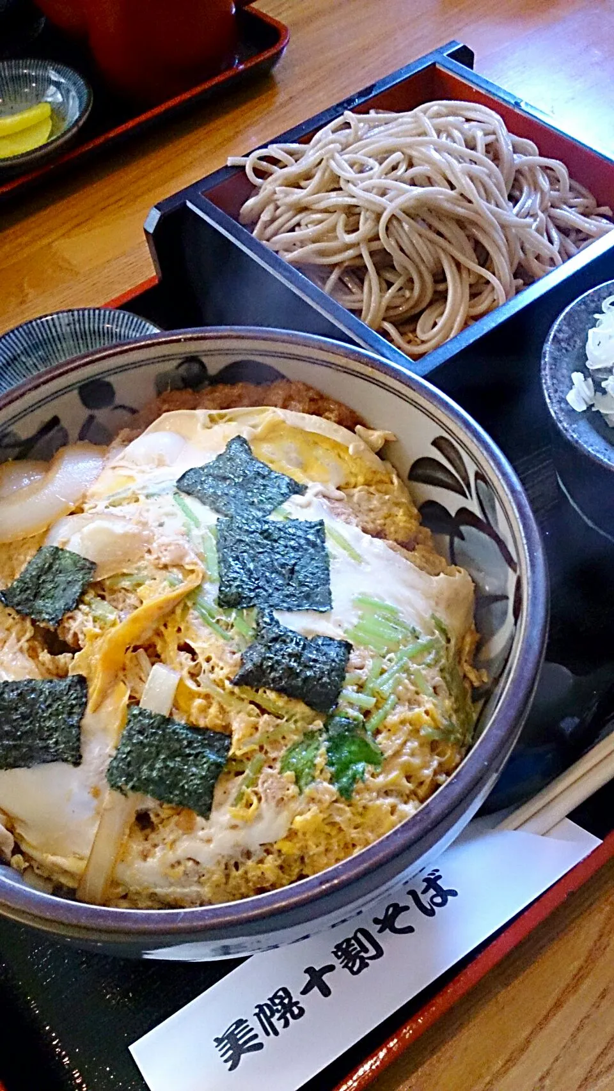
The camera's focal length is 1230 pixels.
| width of the sliced onion seen at [123, 803] | 0.009 m |
| measured distance the nori strip seen at [238, 482] to the sliced onion seen at [123, 803] | 0.099 m |
| which bigger the sliced onion seen at [123, 803] or the nori strip seen at [238, 482] | The sliced onion |
